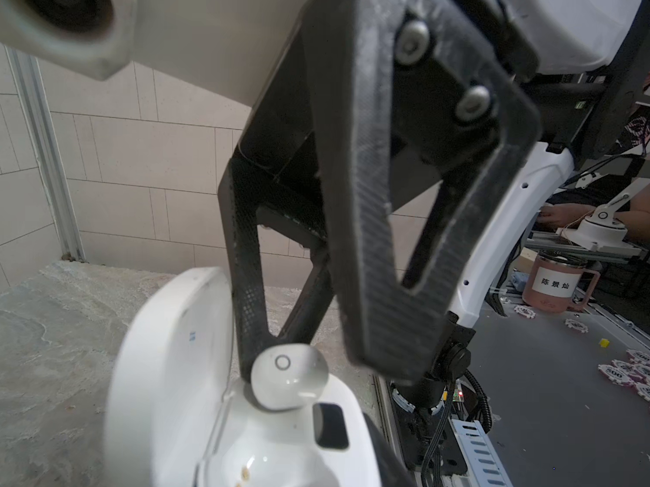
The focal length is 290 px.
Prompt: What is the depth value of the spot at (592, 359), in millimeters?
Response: 585 millimeters

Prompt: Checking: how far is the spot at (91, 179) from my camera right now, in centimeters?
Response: 61.7 centimeters

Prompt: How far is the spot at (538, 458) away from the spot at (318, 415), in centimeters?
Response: 47.2 centimeters

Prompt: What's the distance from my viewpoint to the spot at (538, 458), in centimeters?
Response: 39.1 centimeters

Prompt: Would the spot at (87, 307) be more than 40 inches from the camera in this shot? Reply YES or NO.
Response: NO

